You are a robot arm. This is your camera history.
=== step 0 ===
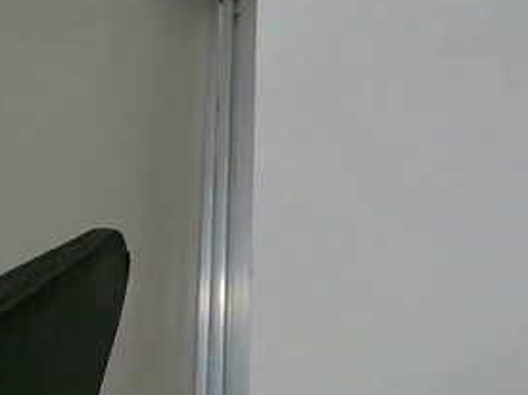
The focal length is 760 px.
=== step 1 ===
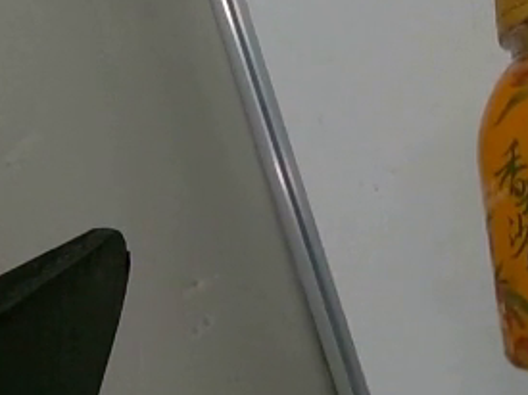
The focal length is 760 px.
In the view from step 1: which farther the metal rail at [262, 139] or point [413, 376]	The metal rail at [262, 139]
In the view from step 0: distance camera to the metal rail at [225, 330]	22.4 inches
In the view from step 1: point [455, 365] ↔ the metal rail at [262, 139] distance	7.5 inches
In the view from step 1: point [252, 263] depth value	18.0 inches
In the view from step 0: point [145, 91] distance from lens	25.0 inches
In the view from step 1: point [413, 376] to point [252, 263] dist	5.6 inches
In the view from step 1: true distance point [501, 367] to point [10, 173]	9.9 inches
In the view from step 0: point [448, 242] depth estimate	18.1 inches
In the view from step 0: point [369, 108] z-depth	20.6 inches
